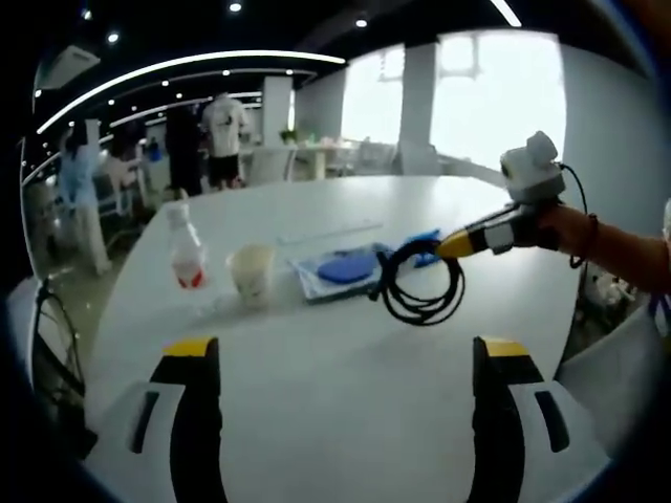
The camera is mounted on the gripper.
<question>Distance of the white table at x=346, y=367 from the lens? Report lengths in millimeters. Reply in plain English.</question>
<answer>Maybe 243 mm.</answer>
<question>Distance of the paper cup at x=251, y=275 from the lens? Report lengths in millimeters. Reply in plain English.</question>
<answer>Maybe 279 mm.</answer>
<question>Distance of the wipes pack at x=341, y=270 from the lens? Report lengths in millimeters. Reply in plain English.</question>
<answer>Maybe 402 mm.</answer>
